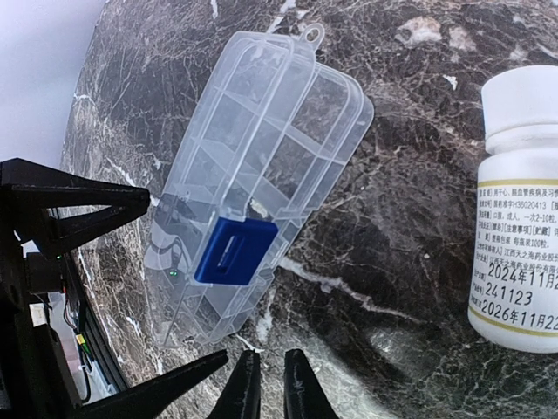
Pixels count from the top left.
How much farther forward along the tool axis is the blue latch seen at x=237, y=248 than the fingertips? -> About 1.6 cm.
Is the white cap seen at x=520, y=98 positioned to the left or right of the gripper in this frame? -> Right.
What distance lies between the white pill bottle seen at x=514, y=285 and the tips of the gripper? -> About 7.8 cm.
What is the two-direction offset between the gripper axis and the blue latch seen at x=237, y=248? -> Left by 1.1 cm, then up by 3.7 cm.
